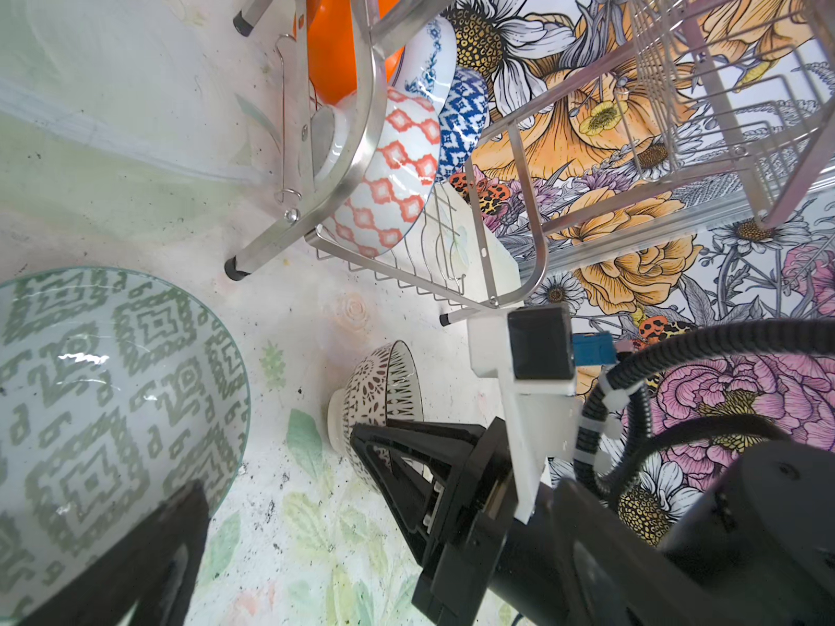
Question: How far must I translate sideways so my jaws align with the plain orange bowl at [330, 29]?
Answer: 3.4 cm to the left

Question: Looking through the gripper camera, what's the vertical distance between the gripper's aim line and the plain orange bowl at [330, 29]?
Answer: 13.9 cm up

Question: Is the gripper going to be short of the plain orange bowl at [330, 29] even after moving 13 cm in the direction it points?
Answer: Yes

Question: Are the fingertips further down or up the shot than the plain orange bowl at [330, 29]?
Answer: Down

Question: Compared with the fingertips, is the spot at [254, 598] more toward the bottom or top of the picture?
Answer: Bottom

